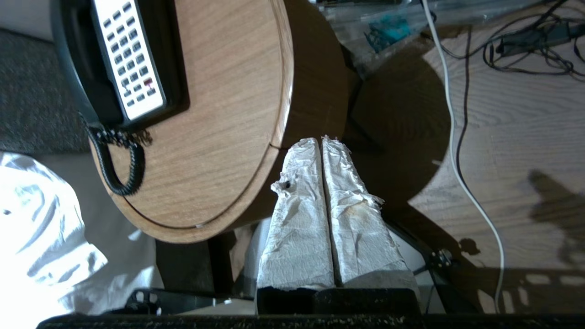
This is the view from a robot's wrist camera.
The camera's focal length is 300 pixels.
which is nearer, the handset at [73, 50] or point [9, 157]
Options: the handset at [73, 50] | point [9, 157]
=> the handset at [73, 50]
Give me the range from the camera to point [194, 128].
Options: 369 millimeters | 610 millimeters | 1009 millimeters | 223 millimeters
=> 369 millimeters
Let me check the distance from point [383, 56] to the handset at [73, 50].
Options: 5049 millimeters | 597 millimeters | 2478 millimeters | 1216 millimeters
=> 597 millimeters
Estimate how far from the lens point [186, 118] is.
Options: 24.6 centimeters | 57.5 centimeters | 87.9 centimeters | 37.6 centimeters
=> 37.6 centimeters
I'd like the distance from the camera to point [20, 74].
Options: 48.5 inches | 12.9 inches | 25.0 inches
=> 25.0 inches
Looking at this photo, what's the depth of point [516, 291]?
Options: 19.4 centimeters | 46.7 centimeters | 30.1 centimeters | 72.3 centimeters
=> 72.3 centimeters
